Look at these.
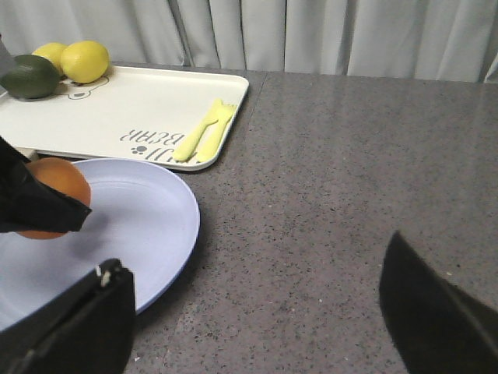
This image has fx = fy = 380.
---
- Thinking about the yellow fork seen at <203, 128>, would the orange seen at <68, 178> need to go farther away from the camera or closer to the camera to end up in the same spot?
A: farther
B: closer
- A: farther
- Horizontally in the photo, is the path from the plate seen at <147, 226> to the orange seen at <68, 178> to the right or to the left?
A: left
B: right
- A: left
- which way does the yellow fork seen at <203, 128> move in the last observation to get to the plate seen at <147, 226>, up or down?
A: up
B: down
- B: down
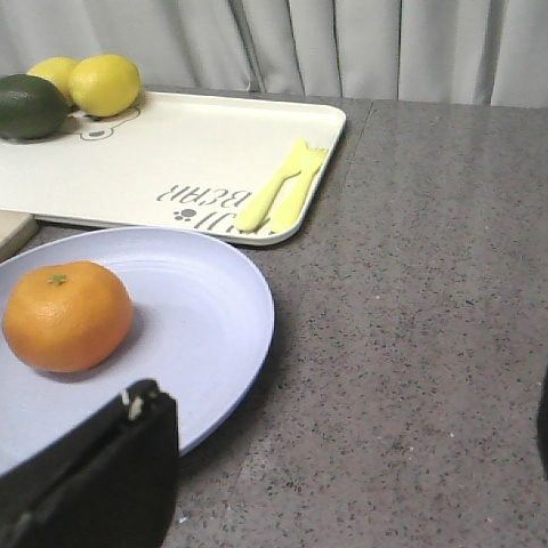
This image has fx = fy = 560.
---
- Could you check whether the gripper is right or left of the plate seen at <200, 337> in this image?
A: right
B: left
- A: right
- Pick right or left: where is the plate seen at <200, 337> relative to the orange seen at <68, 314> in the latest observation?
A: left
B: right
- B: right
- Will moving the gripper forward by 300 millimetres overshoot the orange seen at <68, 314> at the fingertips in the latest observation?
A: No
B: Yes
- B: Yes
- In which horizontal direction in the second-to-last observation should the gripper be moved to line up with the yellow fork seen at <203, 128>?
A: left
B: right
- A: left
